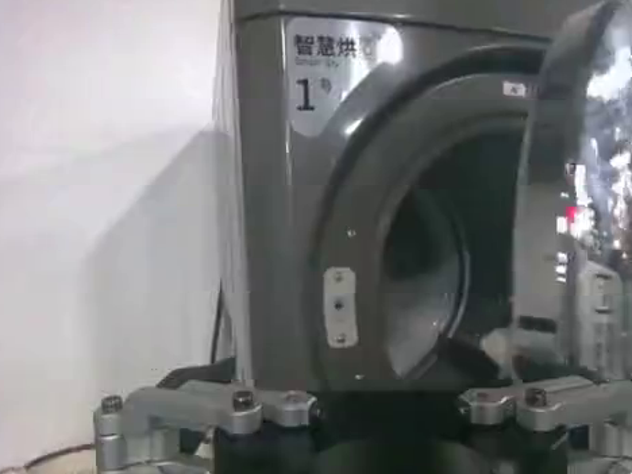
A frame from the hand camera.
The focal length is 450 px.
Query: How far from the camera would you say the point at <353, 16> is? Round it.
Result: 46 cm
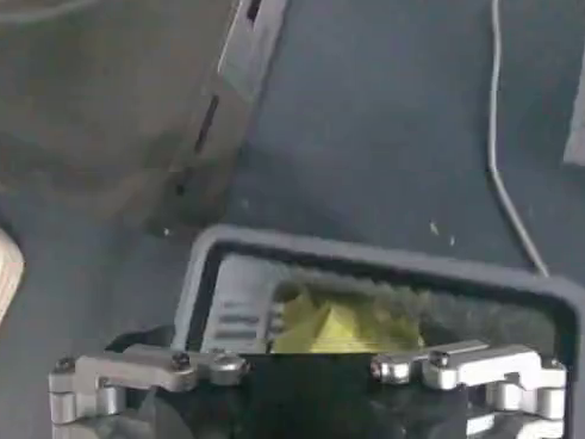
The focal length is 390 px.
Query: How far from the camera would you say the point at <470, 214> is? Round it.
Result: 42 cm
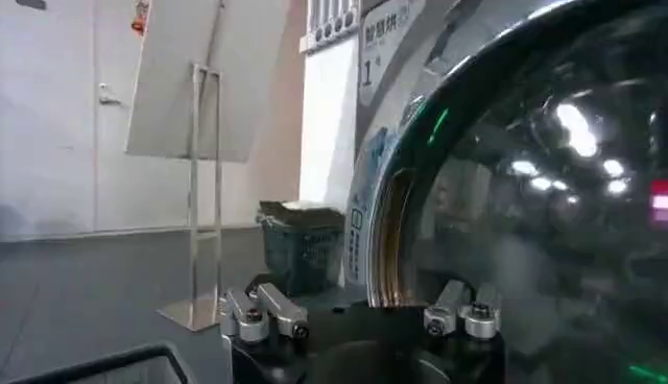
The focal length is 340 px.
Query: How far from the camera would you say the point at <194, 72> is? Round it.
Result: 130 cm
